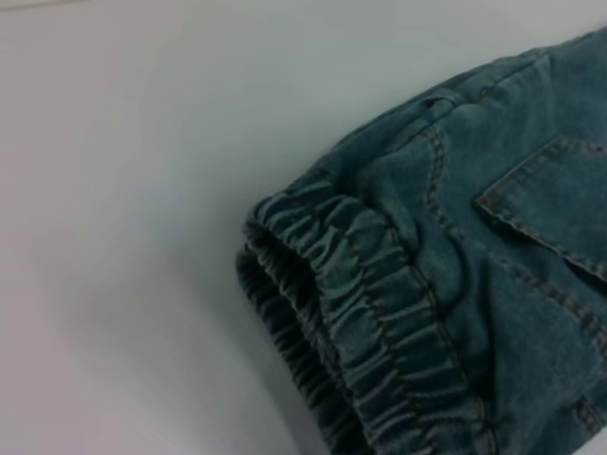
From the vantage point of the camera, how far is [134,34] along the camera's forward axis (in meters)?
0.316

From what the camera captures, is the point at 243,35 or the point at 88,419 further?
the point at 243,35

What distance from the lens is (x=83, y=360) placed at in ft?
0.704

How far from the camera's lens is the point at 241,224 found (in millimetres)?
264

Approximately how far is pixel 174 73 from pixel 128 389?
170 mm

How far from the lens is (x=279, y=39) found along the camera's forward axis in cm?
34.3

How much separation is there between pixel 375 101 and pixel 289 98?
0.052 meters

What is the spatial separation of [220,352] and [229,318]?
15 mm

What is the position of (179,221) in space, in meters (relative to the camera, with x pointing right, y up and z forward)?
(-0.052, 0.004, 0.257)

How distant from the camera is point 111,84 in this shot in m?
0.292

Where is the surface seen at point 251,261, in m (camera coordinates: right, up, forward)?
(-0.019, -0.013, 0.243)

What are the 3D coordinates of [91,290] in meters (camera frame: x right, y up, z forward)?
(-0.081, -0.024, 0.230)

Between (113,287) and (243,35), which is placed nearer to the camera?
(113,287)

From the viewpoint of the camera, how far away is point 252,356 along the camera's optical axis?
23.0cm

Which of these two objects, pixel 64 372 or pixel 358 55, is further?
pixel 358 55

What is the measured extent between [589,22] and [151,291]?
0.409 metres

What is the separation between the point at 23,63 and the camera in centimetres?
28.8

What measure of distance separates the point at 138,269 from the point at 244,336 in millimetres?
52

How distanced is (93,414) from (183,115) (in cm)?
15.1

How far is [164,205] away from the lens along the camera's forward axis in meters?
0.260

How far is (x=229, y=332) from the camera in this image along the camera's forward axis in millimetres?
234
